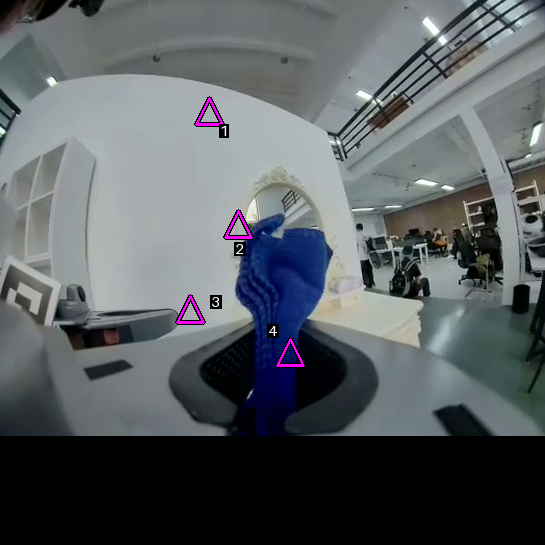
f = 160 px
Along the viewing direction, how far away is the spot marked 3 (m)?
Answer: 0.613 m
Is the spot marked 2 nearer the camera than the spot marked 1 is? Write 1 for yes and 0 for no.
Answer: 1
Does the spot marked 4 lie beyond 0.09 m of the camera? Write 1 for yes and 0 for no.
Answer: 0
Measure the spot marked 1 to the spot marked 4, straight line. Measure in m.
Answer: 1.237 m
